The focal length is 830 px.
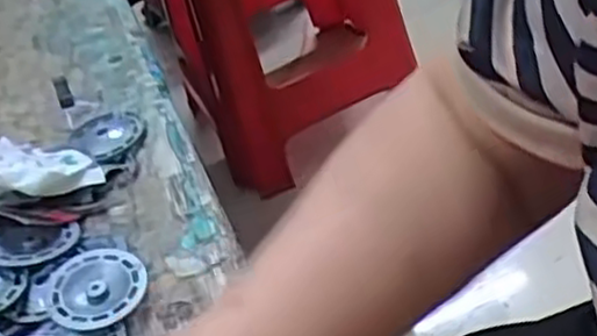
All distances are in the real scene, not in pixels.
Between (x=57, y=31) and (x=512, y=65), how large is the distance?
1.652 ft

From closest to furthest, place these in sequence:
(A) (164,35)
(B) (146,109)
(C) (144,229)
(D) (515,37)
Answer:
(D) (515,37), (C) (144,229), (B) (146,109), (A) (164,35)

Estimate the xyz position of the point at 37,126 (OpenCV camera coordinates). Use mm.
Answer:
(-193, -30, 630)

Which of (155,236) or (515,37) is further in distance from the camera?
(155,236)

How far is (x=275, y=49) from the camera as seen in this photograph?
1.67m

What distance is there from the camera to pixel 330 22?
5.729ft

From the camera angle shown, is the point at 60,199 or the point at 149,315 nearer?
the point at 149,315

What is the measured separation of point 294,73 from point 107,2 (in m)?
0.99

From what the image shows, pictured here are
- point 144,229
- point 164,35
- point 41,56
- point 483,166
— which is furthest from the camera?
point 164,35

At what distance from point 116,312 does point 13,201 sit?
120mm

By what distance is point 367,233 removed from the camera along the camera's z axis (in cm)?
32.6

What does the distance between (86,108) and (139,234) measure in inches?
5.84

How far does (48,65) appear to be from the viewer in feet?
2.26

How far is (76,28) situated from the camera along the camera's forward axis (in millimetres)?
712

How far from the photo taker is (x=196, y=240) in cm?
50.8

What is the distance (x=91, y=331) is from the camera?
463 millimetres

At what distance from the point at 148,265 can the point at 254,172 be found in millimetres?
889

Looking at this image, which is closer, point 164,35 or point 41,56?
point 41,56

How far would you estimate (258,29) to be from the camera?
158.1cm

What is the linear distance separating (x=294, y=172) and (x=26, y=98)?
0.78 m

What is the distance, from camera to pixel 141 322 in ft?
1.55

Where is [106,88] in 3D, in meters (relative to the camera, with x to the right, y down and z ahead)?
(-0.145, -0.059, 0.644)

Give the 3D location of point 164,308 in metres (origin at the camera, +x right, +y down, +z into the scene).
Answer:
(-0.077, 0.081, 0.478)
